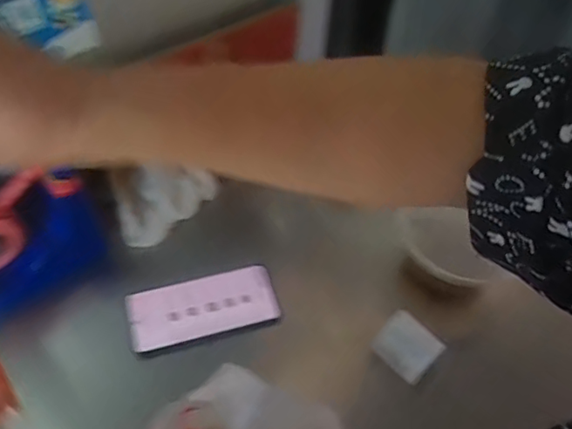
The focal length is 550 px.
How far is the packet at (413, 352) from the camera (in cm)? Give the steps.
Edge pixels: (383, 326), (430, 367)
Actual size ≈ 6.3 cm
Size in the image = √((430 − 383)² + (367 − 326)²) = 62 px
Distance from the camera = focal length × actual size / size in the image = 550 × 6.3 / 62 = 55.9 cm
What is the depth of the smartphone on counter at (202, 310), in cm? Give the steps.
Edge pixels: (130, 326), (273, 289)
Actual size ≈ 16.2 cm
Size in the image = √((273 − 130)² + (326 − 289)²) = 148 px
Distance from the camera = focal length × actual size / size in the image = 550 × 16.2 / 148 = 60.2 cm
